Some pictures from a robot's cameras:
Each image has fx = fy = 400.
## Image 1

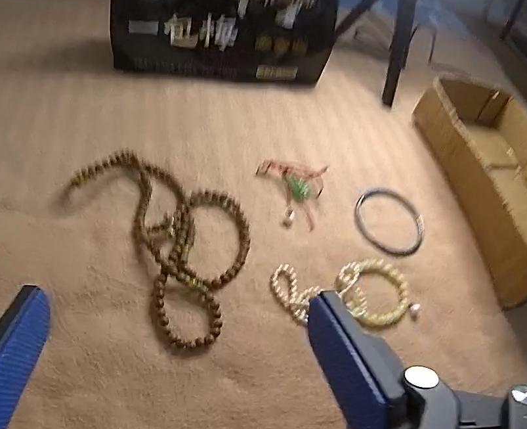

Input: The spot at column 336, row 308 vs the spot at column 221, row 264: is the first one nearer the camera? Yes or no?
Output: Yes
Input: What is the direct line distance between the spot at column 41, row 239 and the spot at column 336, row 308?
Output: 0.243 m
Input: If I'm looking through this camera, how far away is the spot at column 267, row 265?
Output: 0.305 m
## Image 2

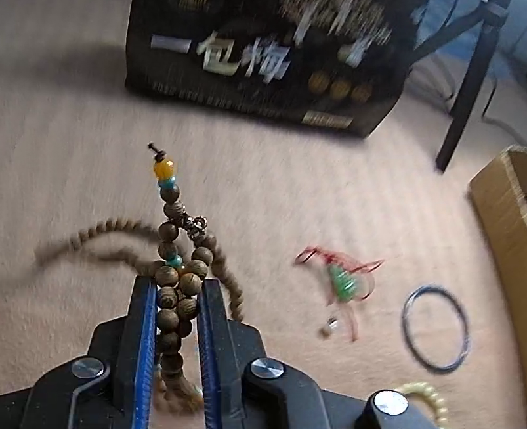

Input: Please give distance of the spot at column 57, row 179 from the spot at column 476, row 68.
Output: 0.394 m
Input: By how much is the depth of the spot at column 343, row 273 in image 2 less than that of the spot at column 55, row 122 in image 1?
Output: 0.045 m
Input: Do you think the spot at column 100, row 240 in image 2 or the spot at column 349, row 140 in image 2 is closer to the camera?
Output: The spot at column 100, row 240 in image 2
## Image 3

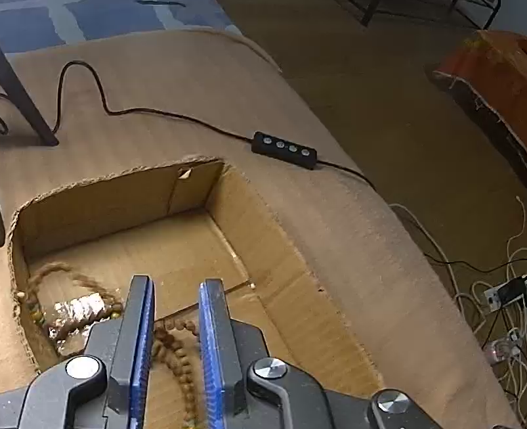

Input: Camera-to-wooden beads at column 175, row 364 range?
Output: 0.257 m
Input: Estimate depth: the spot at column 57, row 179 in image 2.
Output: 0.247 m
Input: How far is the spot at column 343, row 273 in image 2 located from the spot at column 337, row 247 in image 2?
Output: 0.022 m
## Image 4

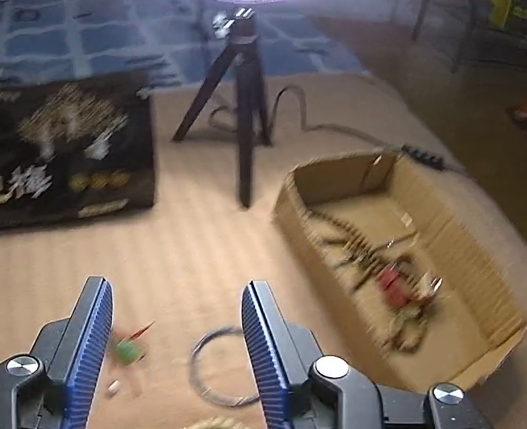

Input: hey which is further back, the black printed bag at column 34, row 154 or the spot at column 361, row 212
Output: The spot at column 361, row 212
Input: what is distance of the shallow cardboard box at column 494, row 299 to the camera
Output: 0.369 m
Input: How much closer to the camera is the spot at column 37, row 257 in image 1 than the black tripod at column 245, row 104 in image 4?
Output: 0.141 m
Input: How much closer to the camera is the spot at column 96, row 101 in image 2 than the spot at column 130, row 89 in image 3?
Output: 0.110 m
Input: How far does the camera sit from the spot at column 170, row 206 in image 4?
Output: 0.421 m
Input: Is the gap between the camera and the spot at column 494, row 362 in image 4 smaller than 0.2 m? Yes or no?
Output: No
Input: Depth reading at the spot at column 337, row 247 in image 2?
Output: 0.298 m
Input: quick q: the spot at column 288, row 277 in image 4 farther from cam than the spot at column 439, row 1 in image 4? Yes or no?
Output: No
